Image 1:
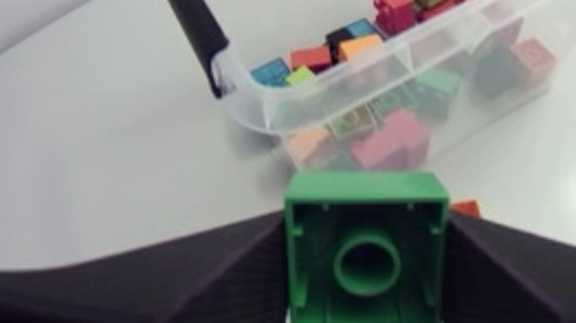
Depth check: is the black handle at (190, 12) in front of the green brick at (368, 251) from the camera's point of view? no
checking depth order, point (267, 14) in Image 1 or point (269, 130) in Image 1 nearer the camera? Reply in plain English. It looks like point (269, 130) in Image 1 is nearer.
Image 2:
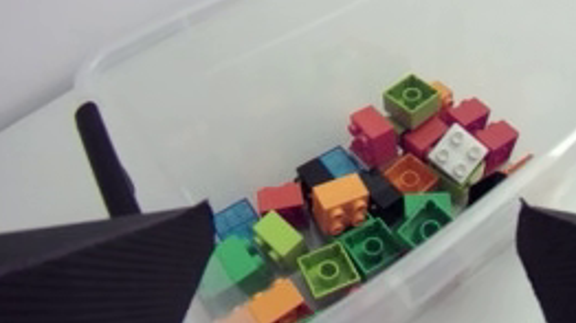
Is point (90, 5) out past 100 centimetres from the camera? no
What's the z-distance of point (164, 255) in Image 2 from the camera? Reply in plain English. I'd estimate 9.0 centimetres.
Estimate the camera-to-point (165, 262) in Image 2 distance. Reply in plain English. It's about 9.1 centimetres away.
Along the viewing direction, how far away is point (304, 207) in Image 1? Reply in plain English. Somewhere near 10.2 centimetres.
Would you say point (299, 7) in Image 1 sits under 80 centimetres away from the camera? yes
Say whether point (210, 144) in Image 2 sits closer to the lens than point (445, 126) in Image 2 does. yes
